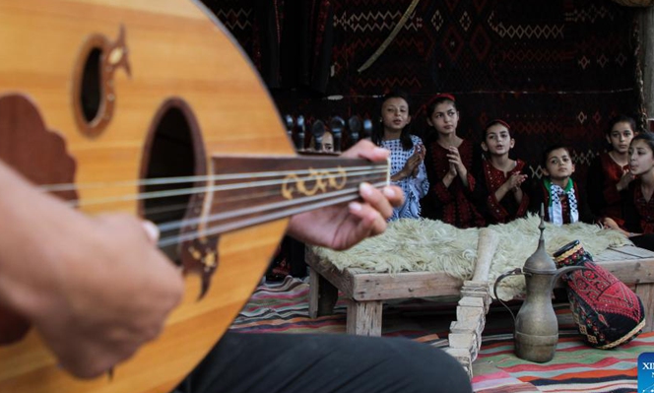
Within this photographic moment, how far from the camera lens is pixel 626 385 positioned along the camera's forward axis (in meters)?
3.06

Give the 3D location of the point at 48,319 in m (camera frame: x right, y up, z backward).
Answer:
(-0.25, -0.11, -0.62)

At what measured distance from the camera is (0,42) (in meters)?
0.77

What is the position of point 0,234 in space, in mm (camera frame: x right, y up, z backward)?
(-281, -33, -587)

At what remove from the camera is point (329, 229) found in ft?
4.79

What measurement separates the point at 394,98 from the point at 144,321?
501 cm

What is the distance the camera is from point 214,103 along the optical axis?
110 cm

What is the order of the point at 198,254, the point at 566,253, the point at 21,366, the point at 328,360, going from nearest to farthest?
the point at 21,366, the point at 198,254, the point at 328,360, the point at 566,253

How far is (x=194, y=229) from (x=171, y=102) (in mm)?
190

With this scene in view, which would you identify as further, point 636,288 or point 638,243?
point 638,243

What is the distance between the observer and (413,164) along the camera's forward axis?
5.30m

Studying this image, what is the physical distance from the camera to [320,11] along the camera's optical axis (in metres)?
5.27

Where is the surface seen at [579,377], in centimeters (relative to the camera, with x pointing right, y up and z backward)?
(115, -82, -317)

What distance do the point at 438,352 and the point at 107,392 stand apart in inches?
26.1

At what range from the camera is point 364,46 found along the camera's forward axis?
5.86 m

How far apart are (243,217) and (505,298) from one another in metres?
2.62

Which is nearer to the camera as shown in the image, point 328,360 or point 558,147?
point 328,360

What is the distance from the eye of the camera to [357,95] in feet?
19.3

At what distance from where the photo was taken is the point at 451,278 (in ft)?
11.2

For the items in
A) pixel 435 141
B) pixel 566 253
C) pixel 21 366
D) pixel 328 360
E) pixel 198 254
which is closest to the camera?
pixel 21 366

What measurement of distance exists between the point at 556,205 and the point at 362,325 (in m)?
2.74

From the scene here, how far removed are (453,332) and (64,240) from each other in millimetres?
2295

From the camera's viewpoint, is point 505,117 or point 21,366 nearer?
point 21,366
